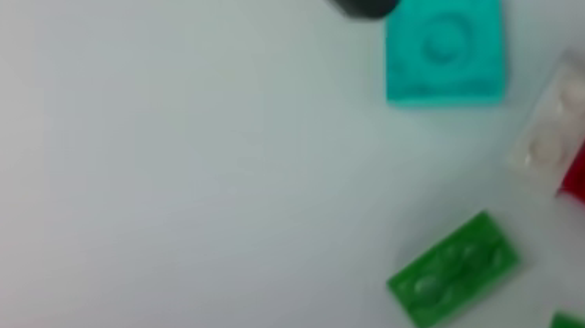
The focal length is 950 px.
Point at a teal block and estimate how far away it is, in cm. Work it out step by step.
Position in the image: (447, 41)
Edge pixels: (385, 40), (505, 40)
Size in pixels = 505 - 385 = 120 px
Real size ≈ 3.2 cm
Distance = focal length × real size / size in pixels = 950 × 3.2 / 120 = 25.3 cm
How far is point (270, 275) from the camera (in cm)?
25.7
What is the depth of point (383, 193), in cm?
25.8
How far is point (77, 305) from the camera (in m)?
0.262
